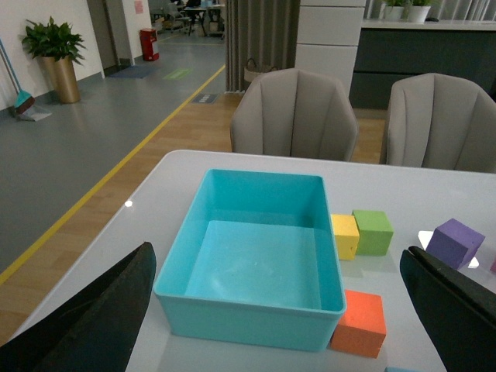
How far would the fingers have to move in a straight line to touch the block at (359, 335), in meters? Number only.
0.367
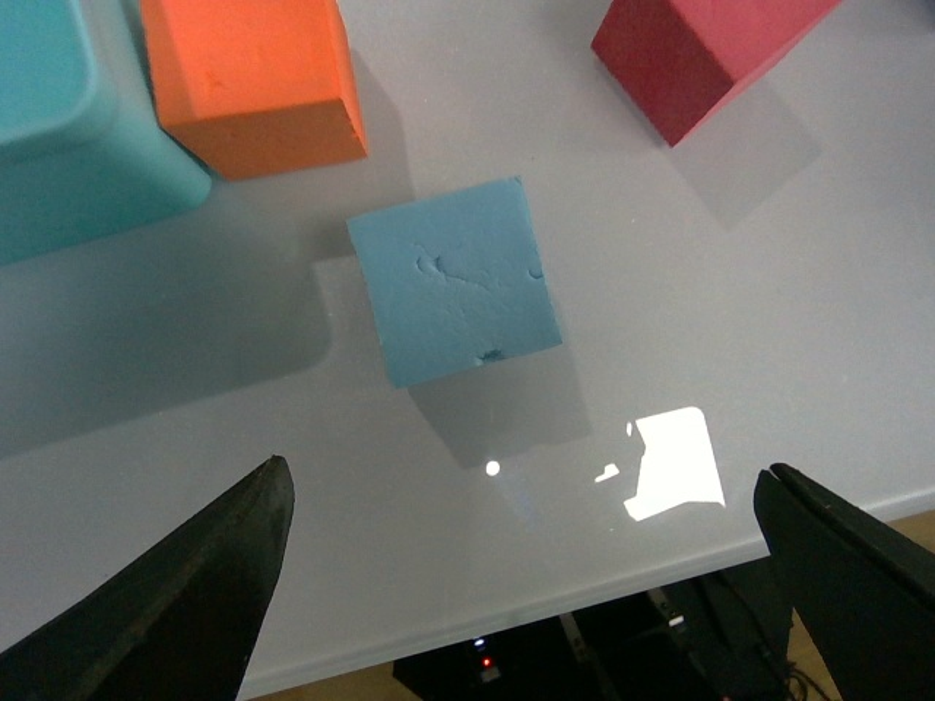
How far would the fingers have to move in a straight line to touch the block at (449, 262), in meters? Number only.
0.103
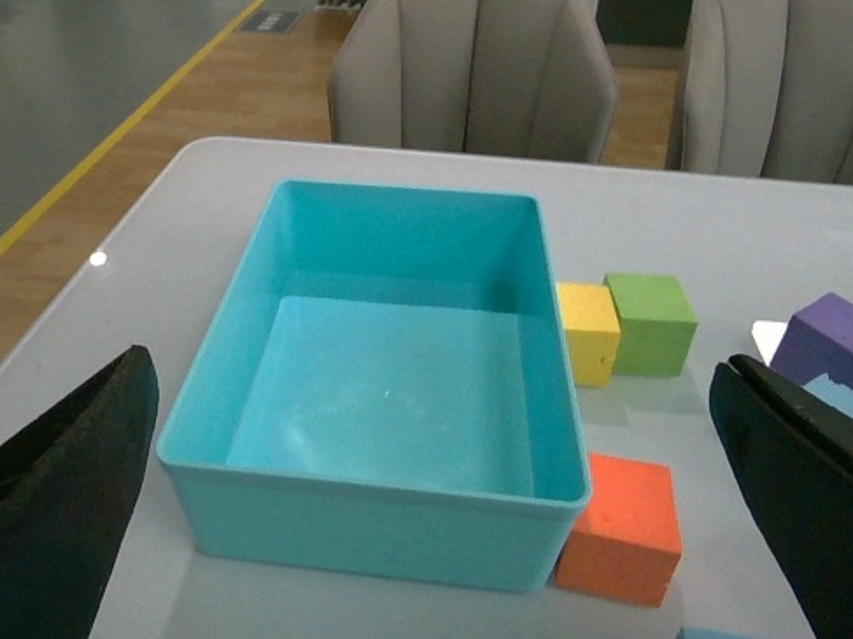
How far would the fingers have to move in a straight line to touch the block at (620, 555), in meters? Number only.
0.367
